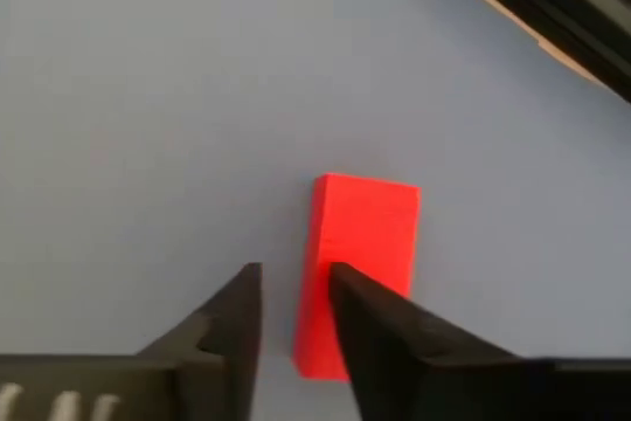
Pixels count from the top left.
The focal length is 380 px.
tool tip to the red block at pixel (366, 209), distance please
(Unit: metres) approximately 0.027 metres
